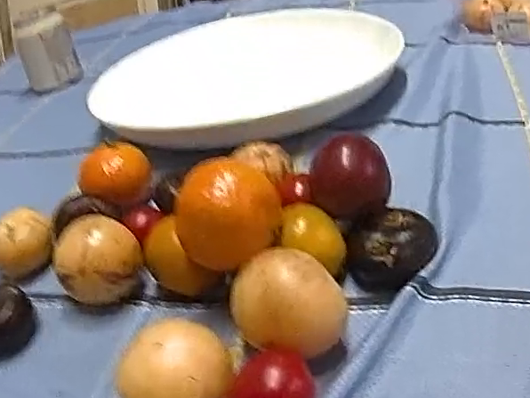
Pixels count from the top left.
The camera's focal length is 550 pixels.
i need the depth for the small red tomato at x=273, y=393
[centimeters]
Close to 18.9 centimeters.

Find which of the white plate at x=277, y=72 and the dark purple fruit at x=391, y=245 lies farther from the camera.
The white plate is farther.

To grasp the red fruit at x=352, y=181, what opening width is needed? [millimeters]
Something like 37 millimeters.

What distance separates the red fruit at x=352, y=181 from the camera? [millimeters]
Roughly 239 millimeters from the viewpoint.

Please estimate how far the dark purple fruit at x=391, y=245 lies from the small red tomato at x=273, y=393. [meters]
Around 0.091 meters, point to point.

